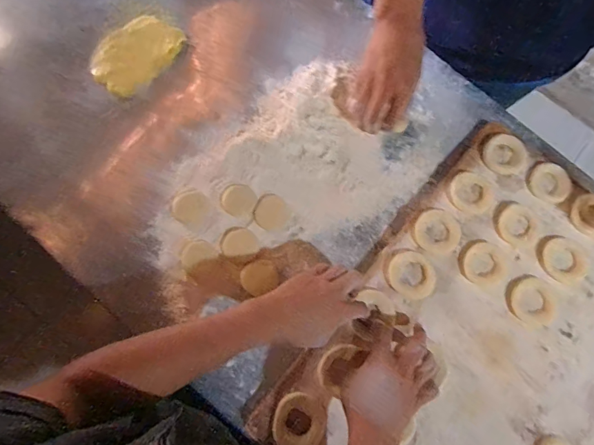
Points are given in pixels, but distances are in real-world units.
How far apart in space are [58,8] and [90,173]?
28.5 centimetres

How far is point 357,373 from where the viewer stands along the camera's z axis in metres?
0.459

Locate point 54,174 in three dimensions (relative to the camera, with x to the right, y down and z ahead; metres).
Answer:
(-0.362, -0.072, 0.587)

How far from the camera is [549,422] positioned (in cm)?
53.1

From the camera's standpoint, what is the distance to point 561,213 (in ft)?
1.965

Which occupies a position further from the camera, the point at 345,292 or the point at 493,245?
the point at 493,245

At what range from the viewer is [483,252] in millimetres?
580

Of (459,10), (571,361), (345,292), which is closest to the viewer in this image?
(345,292)

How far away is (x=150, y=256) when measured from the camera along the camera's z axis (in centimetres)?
55.4

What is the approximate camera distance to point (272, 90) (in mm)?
633

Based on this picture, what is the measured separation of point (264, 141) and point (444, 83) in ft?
1.060

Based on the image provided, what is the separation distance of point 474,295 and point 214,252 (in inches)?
14.69

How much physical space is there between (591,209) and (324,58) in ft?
1.568

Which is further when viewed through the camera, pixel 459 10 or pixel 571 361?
pixel 459 10

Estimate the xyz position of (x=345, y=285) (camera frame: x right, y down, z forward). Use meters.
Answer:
(0.061, 0.079, 0.493)

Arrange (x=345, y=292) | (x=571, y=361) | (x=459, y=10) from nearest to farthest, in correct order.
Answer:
(x=345, y=292) < (x=571, y=361) < (x=459, y=10)

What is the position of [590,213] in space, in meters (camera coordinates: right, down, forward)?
(0.442, -0.014, 0.604)

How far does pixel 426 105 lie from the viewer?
65.4 centimetres

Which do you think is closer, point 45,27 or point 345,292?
point 345,292

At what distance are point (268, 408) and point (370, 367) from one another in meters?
0.149

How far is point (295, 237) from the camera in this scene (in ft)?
1.906

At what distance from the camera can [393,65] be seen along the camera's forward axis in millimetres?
557

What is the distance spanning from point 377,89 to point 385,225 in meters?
0.197
